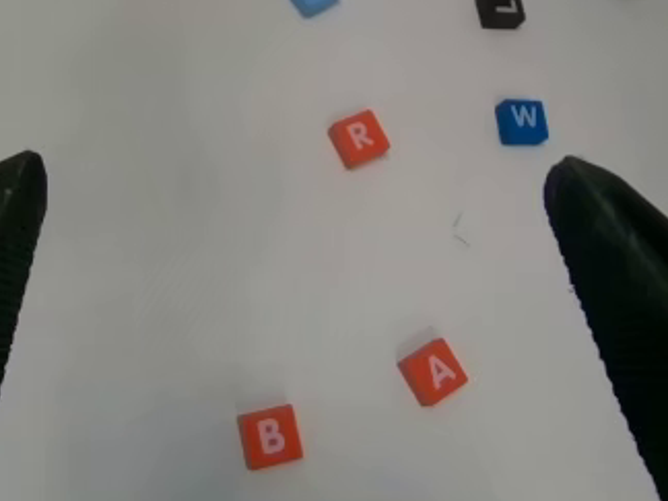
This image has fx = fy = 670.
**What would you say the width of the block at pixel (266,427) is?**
1.3 in.

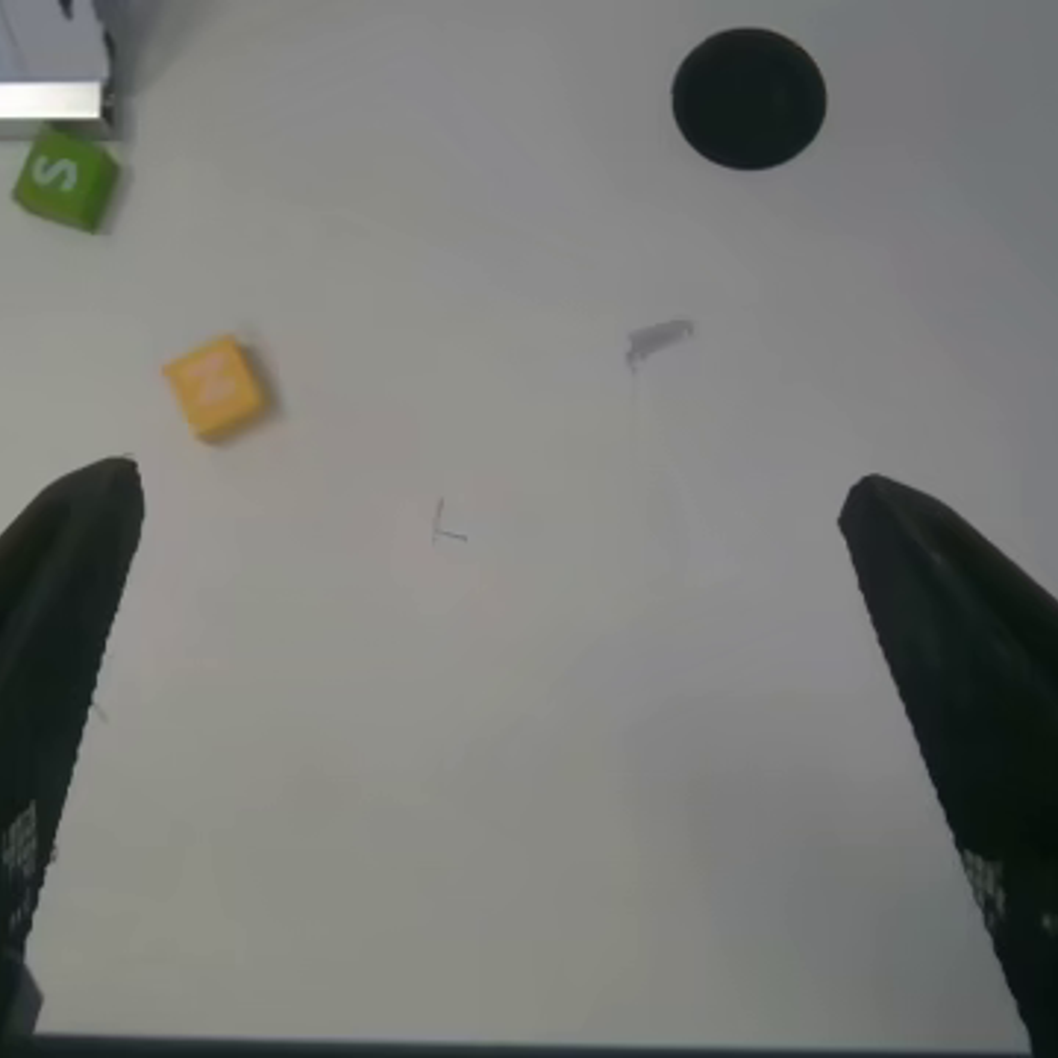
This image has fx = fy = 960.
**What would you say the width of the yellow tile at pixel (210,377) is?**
1.2 in.

